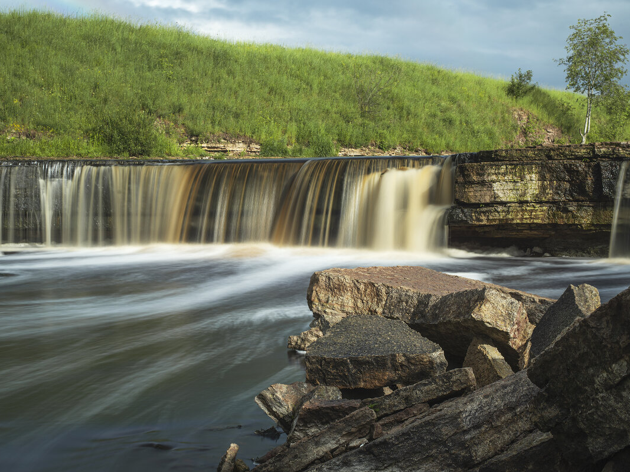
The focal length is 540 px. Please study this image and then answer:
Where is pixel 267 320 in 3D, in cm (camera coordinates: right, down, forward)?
(-52, 93, 595)

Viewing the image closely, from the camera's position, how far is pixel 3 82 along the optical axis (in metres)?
22.6

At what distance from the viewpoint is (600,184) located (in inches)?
405

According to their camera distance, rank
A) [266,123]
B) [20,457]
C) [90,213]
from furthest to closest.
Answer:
[266,123] > [90,213] > [20,457]

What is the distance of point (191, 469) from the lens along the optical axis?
2.71 meters

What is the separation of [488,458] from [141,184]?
12871mm

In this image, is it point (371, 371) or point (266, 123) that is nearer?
point (371, 371)

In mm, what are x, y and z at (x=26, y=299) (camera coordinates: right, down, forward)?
(-3899, 857, 7191)

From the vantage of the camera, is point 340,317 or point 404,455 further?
point 340,317

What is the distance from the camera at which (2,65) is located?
2378 cm

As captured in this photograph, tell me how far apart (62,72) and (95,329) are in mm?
22917

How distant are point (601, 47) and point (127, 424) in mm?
31556

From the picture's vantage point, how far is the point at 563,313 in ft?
10.8

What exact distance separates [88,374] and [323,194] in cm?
863

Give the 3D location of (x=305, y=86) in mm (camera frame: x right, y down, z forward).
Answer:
(-535, -8380, 30167)

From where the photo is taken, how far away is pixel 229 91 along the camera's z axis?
27377 millimetres

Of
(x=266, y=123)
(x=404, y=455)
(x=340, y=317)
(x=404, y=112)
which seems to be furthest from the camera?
(x=404, y=112)

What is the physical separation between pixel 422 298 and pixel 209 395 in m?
1.73

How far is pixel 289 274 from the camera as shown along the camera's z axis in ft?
30.0

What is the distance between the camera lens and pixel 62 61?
25281mm

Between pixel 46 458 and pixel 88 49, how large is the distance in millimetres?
28299

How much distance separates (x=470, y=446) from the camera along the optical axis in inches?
83.0

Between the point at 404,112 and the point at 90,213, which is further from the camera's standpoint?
the point at 404,112
